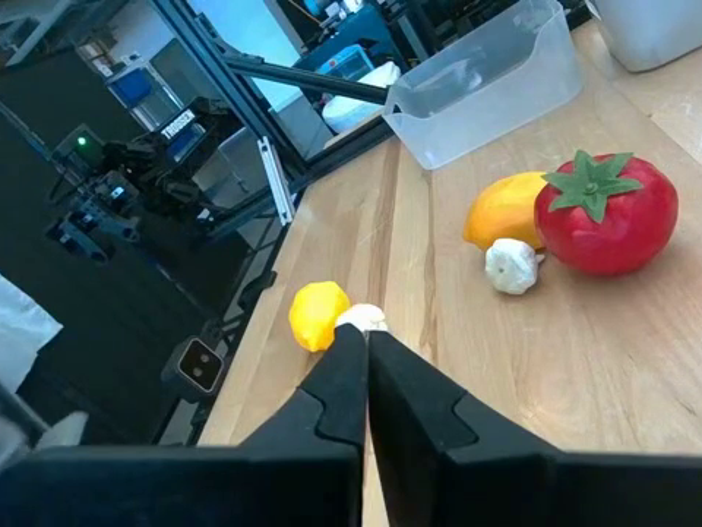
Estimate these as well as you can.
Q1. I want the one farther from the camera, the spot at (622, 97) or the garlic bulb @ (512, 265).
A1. the spot at (622, 97)

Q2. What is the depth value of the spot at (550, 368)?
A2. 26.3cm

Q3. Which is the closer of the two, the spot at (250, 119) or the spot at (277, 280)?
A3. the spot at (277, 280)

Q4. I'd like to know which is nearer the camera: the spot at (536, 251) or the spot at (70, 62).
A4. the spot at (536, 251)

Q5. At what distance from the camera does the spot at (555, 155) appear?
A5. 42.2cm

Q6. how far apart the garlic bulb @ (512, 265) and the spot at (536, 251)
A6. 4.2cm

